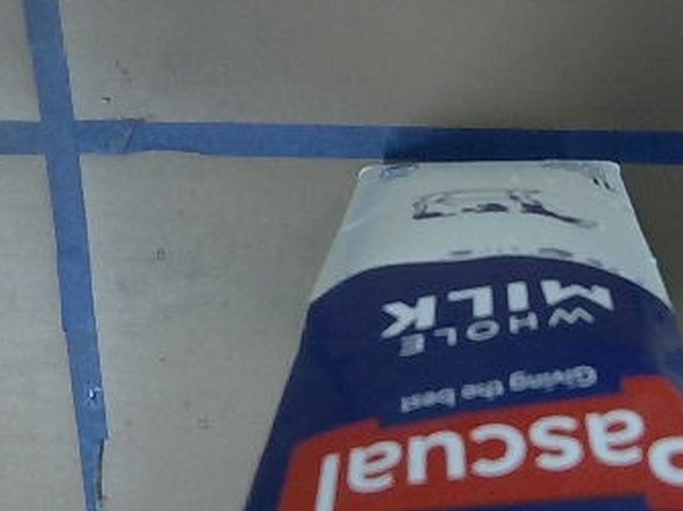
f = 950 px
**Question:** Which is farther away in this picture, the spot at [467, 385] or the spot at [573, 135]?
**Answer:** The spot at [573, 135].

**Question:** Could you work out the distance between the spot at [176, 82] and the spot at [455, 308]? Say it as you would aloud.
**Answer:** Fifteen centimetres.

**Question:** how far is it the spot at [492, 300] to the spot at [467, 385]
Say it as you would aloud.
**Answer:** Three centimetres.

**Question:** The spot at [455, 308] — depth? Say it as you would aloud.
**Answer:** Seventeen centimetres.

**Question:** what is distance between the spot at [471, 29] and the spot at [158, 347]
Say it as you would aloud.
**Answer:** Fourteen centimetres.

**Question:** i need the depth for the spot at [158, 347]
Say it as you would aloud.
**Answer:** Thirty-one centimetres.

